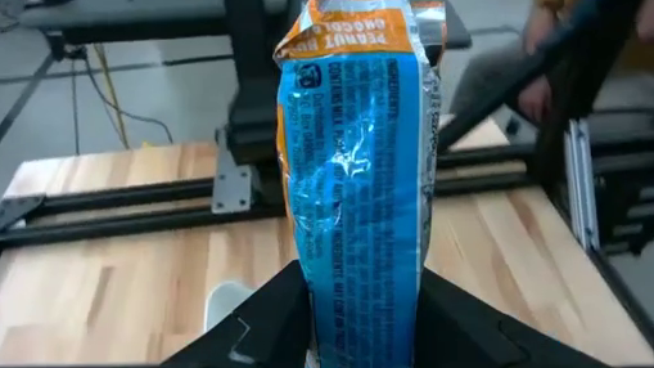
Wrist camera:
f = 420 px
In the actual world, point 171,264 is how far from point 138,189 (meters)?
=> My estimate is 0.140 meters.
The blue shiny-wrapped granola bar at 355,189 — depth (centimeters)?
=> I'd estimate 8.1 centimeters.
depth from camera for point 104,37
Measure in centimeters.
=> 73.3 centimeters, roughly.
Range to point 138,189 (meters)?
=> Roughly 0.575 meters.
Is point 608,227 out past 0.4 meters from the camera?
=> Yes.
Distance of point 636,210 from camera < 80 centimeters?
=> Yes.
